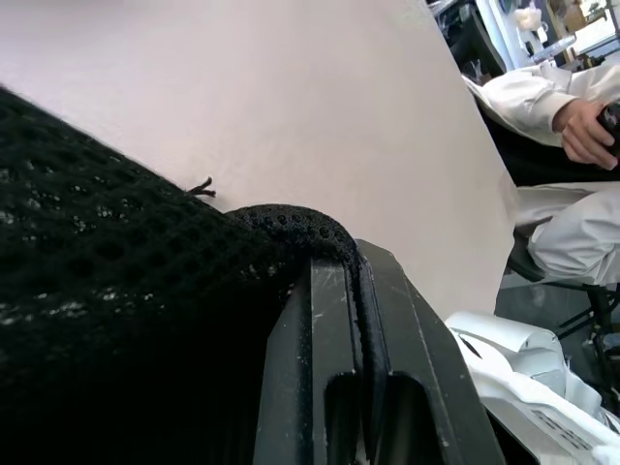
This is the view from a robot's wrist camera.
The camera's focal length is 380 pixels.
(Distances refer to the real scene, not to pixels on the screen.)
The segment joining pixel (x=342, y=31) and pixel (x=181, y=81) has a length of 0.208 m.
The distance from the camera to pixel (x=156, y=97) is 0.200 m.
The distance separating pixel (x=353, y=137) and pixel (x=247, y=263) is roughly 0.268 m.
